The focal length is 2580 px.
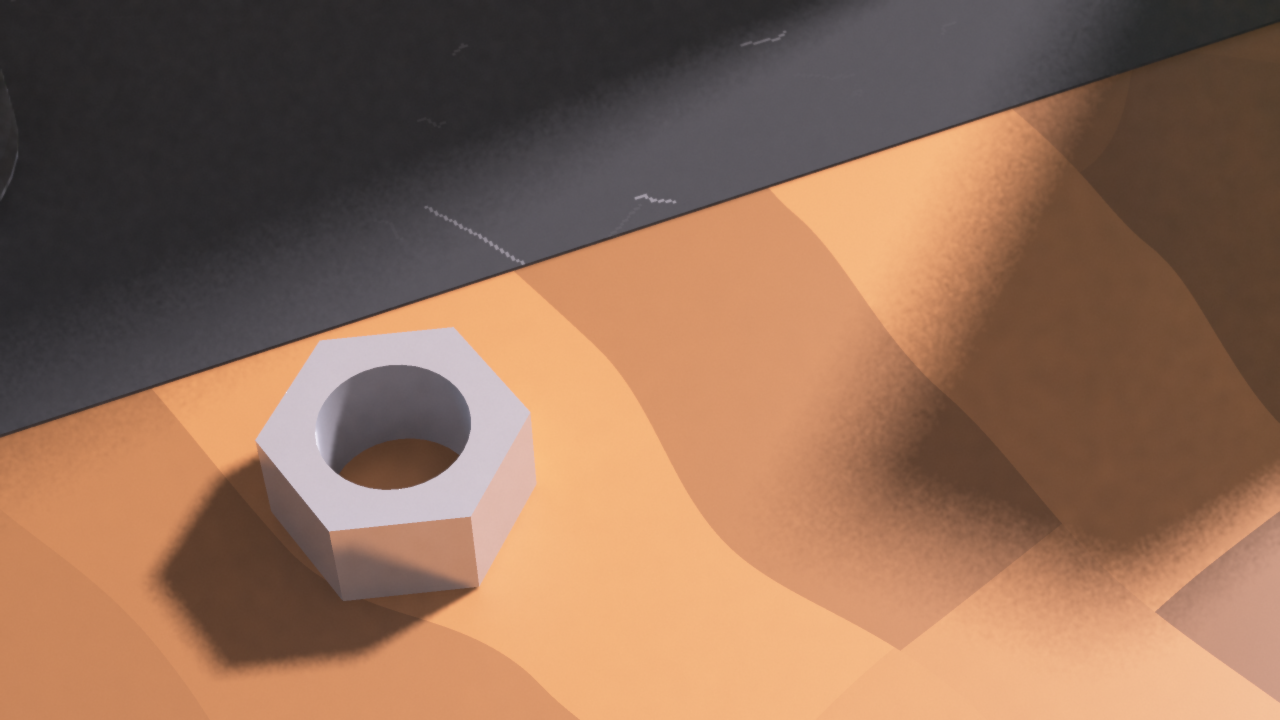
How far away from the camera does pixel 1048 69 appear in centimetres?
40.7

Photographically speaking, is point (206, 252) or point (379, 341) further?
point (206, 252)

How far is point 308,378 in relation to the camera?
35.1 cm

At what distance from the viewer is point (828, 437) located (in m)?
0.364

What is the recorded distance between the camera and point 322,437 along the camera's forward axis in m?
0.351

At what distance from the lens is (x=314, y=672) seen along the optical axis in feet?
1.122

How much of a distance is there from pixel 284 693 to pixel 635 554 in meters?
0.051

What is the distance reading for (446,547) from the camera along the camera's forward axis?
341 millimetres

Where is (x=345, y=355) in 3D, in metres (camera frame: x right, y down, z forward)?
(-0.040, -0.001, 0.353)

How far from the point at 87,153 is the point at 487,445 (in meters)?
0.097

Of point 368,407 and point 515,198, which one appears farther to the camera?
point 515,198

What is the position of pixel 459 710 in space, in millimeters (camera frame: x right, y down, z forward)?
(-24, 46, 338)

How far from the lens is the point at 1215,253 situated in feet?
1.261

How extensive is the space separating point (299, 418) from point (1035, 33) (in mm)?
141

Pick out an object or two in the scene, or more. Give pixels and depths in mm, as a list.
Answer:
- nut (379, 408): 359 mm

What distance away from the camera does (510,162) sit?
39.7 centimetres

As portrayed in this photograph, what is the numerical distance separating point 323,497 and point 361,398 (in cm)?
2.1

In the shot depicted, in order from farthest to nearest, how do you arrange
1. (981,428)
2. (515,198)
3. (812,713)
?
(515,198), (981,428), (812,713)
